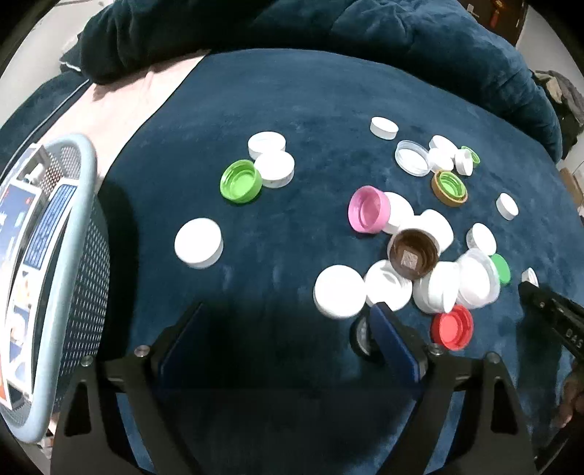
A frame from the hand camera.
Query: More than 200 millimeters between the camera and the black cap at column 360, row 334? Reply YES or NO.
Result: NO
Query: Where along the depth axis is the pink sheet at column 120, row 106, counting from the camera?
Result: roughly 248 millimeters
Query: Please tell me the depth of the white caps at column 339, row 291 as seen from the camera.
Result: roughly 118 millimeters
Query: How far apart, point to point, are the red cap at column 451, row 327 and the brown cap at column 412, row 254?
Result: roughly 57 millimeters
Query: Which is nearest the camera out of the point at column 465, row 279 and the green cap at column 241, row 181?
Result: the point at column 465, row 279
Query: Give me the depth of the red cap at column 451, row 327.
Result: roughly 108 millimeters
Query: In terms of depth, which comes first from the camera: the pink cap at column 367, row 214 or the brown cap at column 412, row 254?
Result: the brown cap
